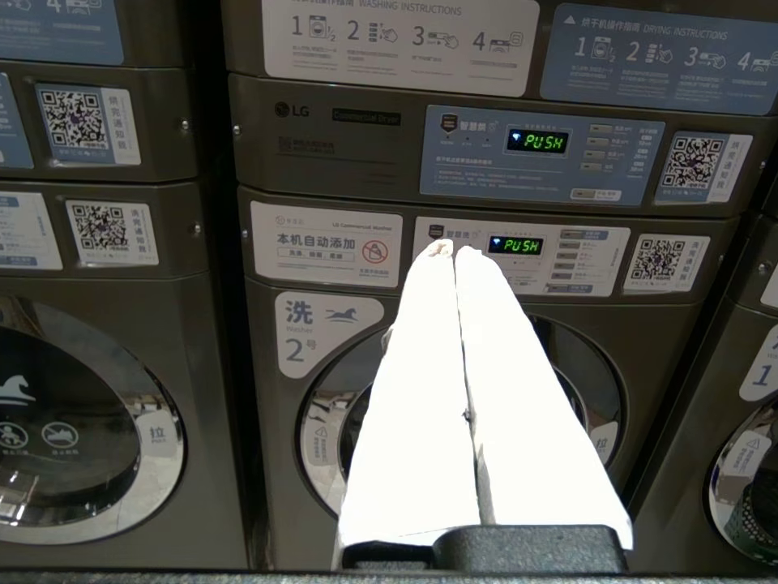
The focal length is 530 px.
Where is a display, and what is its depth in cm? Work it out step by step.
Location: (528, 140)
Opposite edges: (508, 139), (567, 143)
Size in pixels = √((567 − 508)² + (143 − 139)²) = 59 px
Physical size ≈ 6.7 cm
Distance from the camera = focal length × physical size ÷ size in pixels = 530 × 6.7 ÷ 59 = 60.2 cm
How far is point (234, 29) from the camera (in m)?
0.543
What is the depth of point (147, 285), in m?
0.699
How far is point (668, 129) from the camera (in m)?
0.600
